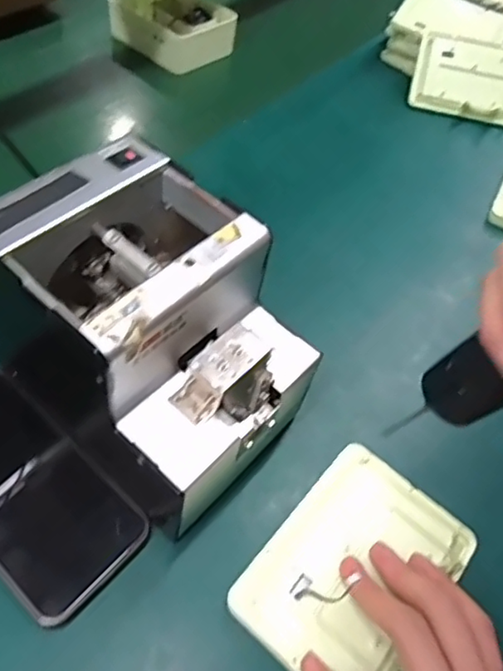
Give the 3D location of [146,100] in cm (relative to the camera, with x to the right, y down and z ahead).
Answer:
(-12.9, -28.9, 71.0)

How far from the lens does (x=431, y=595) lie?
1.100 ft

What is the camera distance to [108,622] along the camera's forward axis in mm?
343

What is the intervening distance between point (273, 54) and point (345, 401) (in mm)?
860

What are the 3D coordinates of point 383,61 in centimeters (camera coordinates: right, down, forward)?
(17.5, -36.1, 76.2)

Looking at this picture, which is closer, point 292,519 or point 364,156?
point 292,519

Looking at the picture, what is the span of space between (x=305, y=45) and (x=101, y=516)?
1033mm

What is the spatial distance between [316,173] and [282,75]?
0.59 metres

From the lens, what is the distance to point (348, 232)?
557mm

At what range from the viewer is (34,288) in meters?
0.30

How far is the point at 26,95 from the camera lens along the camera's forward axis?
638 mm

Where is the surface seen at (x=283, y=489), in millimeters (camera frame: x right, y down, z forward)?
(21, 100, 400)

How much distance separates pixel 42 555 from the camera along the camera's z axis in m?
0.35

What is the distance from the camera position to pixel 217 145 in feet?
2.06

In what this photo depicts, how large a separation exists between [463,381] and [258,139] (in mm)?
437

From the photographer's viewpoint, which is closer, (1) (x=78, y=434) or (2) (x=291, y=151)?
(1) (x=78, y=434)

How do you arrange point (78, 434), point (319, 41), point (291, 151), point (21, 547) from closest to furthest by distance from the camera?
point (21, 547) → point (78, 434) → point (291, 151) → point (319, 41)

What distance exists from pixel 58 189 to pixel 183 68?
1.502ft

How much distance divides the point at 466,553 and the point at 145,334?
0.25 metres

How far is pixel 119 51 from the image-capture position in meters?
0.73

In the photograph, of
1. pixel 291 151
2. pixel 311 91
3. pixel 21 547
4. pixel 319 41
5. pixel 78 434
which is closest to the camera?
pixel 21 547

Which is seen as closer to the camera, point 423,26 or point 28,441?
point 28,441

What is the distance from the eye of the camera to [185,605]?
354mm
